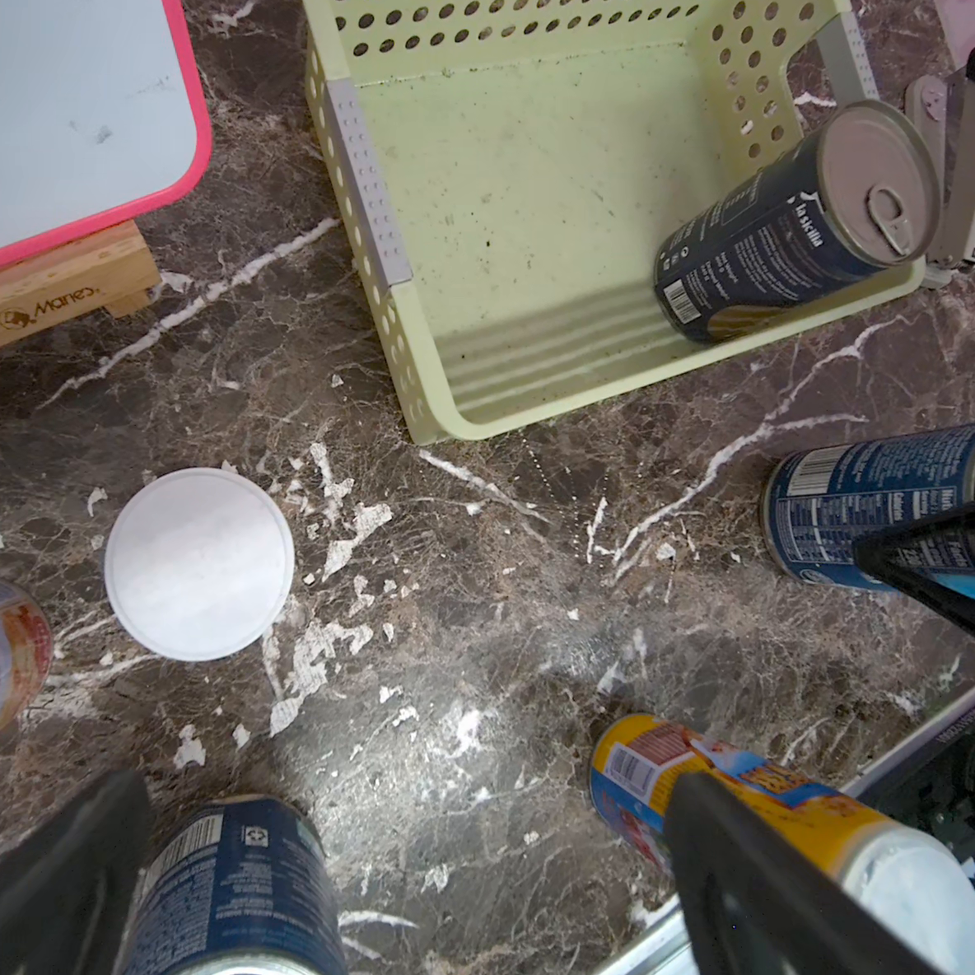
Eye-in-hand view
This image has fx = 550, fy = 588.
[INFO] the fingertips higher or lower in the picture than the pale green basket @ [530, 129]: lower
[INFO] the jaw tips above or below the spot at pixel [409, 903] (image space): above
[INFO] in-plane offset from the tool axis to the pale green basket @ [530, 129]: right by 7.6 cm, then up by 11.7 cm
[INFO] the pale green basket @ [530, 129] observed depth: 33.5 cm
